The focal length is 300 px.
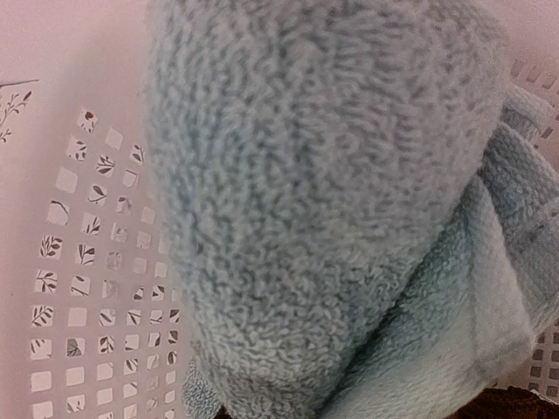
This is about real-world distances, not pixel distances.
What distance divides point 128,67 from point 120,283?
0.511 feet

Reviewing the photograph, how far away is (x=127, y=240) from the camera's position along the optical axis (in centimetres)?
16.1

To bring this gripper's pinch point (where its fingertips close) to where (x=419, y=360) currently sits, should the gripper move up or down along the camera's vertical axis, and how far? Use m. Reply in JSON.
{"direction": "up", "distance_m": 0.017}

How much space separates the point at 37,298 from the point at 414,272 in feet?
0.725

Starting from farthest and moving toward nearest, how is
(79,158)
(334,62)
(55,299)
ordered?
(79,158)
(55,299)
(334,62)

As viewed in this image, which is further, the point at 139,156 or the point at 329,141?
the point at 139,156

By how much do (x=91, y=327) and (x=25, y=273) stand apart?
0.233 ft

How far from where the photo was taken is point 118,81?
19.2 cm

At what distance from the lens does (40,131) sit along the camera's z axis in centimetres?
18.5

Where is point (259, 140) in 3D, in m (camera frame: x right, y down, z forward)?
(-0.003, -0.011, 0.046)

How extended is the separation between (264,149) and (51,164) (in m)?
0.214

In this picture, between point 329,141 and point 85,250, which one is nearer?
point 329,141

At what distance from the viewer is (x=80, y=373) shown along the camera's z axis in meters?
0.139

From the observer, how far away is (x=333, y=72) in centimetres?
4.3

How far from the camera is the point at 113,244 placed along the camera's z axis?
0.160 m

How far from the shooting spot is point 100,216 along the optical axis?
164mm

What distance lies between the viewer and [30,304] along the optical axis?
14.9 cm

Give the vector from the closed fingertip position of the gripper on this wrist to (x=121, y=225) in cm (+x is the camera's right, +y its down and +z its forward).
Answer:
(-9.8, -4.1, 7.0)

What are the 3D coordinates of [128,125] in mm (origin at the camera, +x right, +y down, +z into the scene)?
(-105, -57, 181)

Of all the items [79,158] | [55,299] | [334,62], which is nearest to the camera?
[334,62]

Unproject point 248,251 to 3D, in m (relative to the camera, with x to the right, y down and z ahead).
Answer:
(-0.006, 0.008, 0.052)

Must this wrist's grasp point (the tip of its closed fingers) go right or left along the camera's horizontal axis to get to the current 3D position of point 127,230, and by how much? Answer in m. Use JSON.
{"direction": "left", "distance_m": 0.094}

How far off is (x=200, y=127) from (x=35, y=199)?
209mm

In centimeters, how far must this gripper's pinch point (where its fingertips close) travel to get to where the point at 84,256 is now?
14.2

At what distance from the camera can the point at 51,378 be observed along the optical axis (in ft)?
0.443

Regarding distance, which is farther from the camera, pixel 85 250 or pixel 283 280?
pixel 85 250
